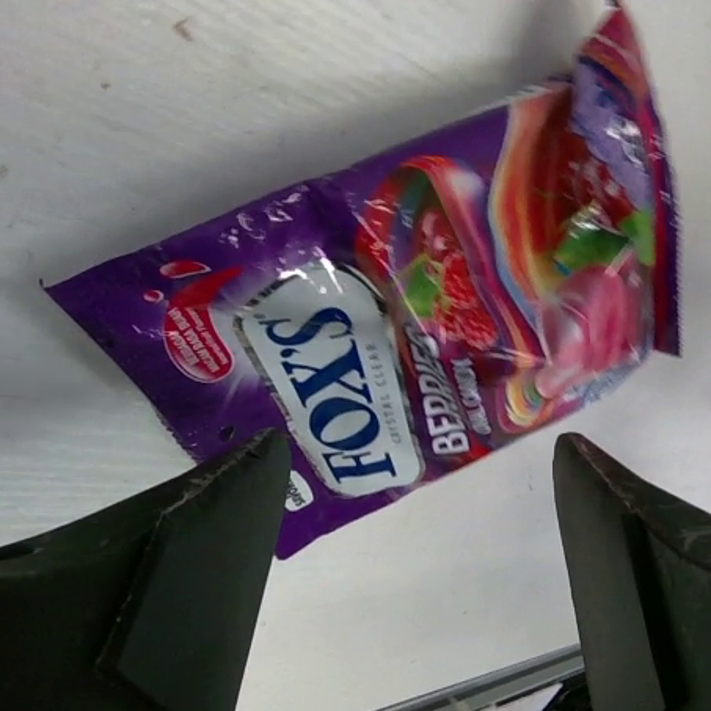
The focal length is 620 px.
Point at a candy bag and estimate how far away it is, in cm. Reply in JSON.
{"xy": [421, 330], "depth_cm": 15.2}
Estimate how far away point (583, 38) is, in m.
0.173
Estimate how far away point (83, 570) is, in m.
0.067
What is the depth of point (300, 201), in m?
0.130
